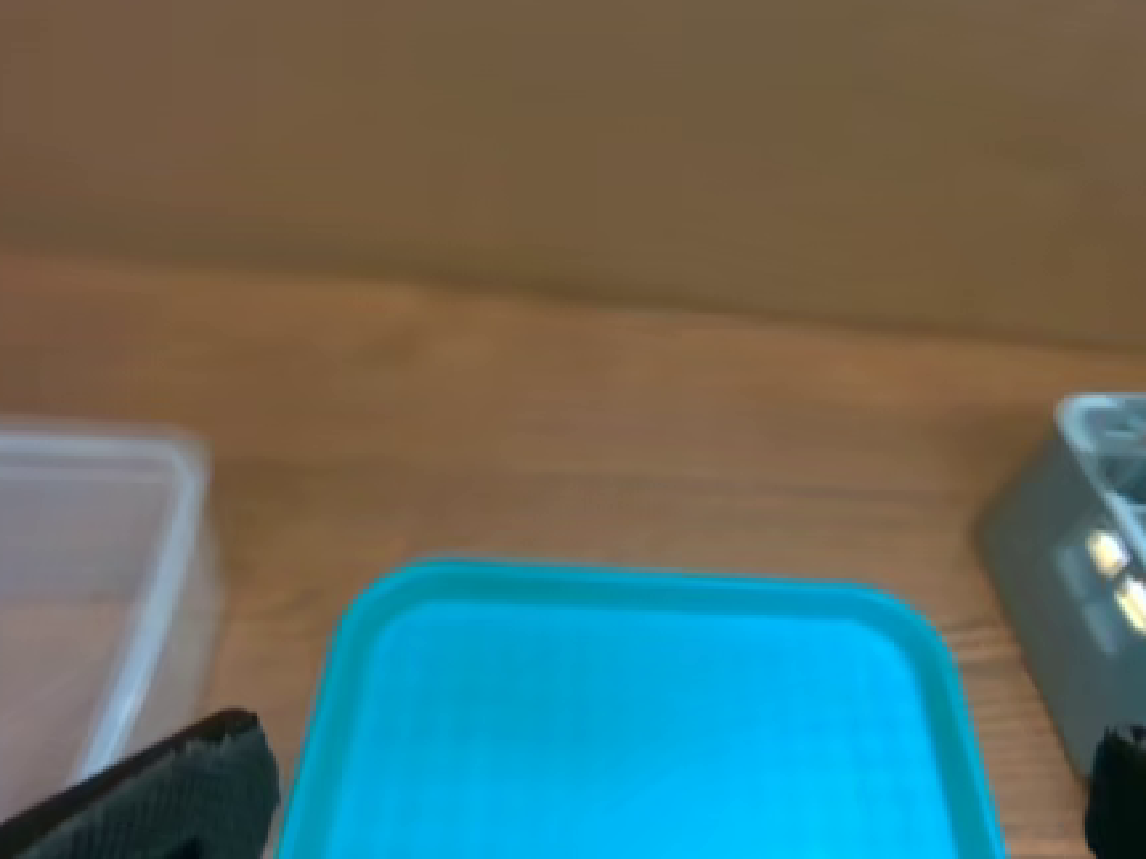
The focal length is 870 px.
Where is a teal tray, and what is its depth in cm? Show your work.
Position in the image: (619, 751)
Endpoints: (309, 744), (974, 744)
Apparent span = 974 - 309 = 665 px
True span ≈ 30.2 cm
Distance from the camera = focal length · true span / apparent span = 870 · 30.2 / 665 = 39.5 cm
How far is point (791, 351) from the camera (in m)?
0.617
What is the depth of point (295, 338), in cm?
54.3
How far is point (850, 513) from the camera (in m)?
0.519
